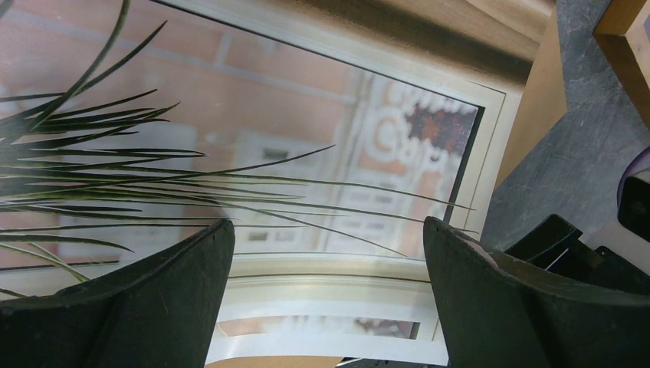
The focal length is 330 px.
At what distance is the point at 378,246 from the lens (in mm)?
198

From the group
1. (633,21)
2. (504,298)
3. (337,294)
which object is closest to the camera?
(504,298)

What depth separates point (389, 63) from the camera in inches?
6.21

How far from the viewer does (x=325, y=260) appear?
18.6 cm

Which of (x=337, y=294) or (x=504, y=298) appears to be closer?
(x=504, y=298)

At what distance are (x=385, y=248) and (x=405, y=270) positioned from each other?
2.3 cm

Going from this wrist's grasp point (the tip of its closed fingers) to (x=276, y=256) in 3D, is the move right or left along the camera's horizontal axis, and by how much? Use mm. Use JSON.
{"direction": "left", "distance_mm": 26}

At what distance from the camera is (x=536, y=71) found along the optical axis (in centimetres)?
21.5

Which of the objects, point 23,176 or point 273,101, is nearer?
point 23,176

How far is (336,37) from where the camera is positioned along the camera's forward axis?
0.140 metres

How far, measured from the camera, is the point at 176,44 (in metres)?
0.113

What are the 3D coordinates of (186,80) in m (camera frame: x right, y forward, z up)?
(-0.052, 0.119, 0.038)

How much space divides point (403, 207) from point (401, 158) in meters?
0.030

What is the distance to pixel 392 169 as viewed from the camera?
18.3cm

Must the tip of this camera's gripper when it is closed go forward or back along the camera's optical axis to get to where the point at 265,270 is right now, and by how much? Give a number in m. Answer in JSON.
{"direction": "forward", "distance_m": 0.021}

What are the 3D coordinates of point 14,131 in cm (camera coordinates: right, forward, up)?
(-9.6, 10.0, 1.6)

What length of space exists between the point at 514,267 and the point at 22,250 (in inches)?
6.25

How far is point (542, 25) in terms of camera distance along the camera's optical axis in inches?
7.61

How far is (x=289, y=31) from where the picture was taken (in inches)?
5.13

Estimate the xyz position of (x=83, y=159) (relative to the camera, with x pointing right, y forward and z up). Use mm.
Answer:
(-84, 112, 9)

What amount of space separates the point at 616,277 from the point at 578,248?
27mm

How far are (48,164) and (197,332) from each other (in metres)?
0.074

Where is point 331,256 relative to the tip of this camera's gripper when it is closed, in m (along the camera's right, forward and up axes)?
(0.003, 0.038, -0.022)

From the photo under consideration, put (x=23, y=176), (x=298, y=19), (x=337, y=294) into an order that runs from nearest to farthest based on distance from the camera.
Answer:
(x=23, y=176) → (x=298, y=19) → (x=337, y=294)

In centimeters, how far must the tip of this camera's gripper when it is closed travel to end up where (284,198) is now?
2.6

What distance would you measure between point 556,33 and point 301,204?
19.6 centimetres

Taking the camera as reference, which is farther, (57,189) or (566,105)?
(566,105)
